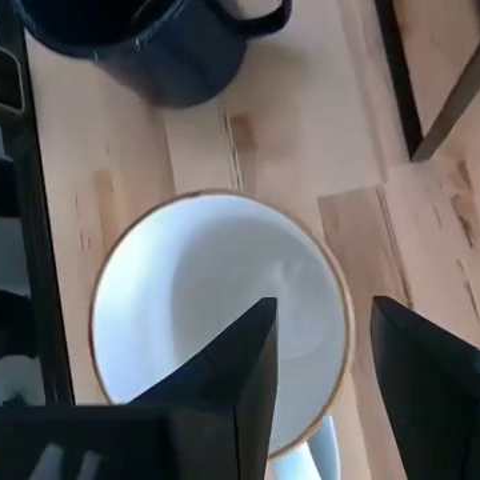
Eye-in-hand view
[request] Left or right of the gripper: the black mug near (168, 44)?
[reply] left
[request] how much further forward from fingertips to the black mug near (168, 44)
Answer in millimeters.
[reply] 129
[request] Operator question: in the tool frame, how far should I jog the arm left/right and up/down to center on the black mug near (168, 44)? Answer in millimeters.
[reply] 67 to the left; 72 up
